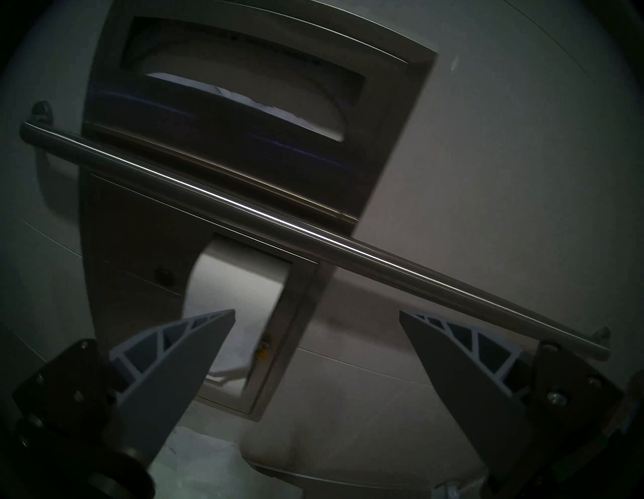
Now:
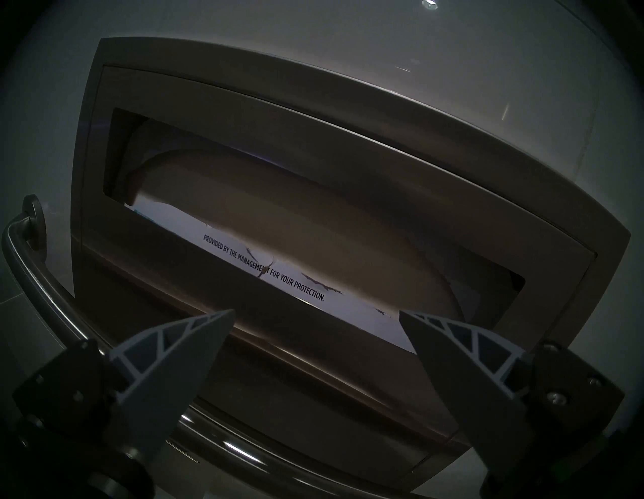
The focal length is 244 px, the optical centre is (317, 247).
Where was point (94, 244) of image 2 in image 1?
[107, 110]
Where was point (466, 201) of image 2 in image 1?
[333, 42]
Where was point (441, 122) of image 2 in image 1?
[318, 7]
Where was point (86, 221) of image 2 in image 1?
[102, 95]
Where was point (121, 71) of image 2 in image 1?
out of view
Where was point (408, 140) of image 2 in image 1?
[304, 16]
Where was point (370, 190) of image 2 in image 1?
[287, 40]
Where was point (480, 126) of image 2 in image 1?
[340, 9]
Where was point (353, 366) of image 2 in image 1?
[287, 156]
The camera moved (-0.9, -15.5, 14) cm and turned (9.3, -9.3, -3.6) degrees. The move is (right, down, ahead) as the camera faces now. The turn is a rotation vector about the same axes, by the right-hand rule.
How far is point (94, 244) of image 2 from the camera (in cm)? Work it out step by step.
Same point in image 1: (107, 110)
Lens distortion: too large to triangulate
Depth by eye ~ 21.6 cm
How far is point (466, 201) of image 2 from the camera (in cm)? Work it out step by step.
Same point in image 1: (333, 42)
Lens distortion: too large to triangulate
Depth by eye ~ 12.5 cm
